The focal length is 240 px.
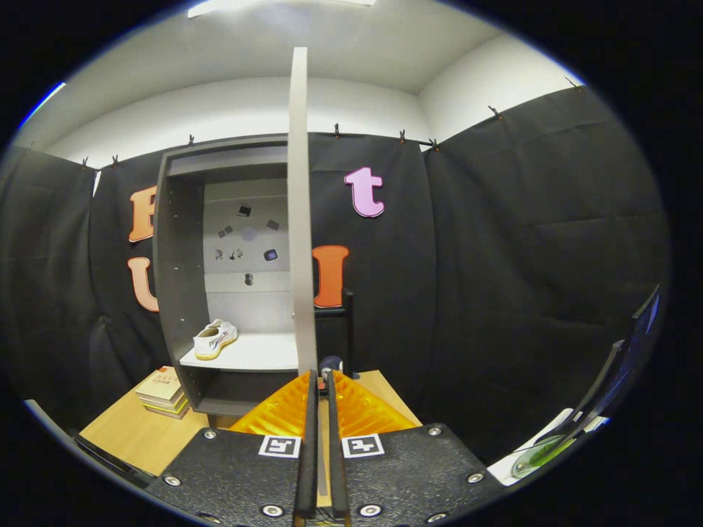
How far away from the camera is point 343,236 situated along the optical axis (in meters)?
1.069

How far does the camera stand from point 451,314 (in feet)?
3.643

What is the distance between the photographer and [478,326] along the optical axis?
962 millimetres

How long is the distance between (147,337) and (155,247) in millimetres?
848

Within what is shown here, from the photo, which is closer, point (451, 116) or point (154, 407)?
point (154, 407)

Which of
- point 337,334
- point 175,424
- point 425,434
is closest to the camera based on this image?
point 425,434

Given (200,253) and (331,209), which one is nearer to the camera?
(200,253)

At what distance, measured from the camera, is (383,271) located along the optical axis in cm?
111.0

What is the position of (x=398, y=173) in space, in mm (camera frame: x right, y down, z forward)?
(256, -542, 1168)

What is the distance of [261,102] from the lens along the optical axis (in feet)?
3.697

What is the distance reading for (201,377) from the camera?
549 mm

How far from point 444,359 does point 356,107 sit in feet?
6.055

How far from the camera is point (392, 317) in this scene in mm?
1114

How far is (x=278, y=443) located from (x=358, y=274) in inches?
40.34

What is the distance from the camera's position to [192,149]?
1.483ft

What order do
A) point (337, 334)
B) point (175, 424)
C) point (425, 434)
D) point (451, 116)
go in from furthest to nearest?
point (451, 116) → point (337, 334) → point (175, 424) → point (425, 434)

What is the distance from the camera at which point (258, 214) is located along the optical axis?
0.775m

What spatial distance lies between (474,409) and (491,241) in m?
0.914

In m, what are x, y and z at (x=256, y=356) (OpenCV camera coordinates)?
(-0.241, 0.278, 0.546)

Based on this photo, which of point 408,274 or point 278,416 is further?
point 408,274

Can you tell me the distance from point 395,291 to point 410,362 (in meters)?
0.449

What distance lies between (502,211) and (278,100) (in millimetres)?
1480

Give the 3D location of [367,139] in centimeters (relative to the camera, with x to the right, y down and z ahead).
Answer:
(11.2, -76.7, 113.8)
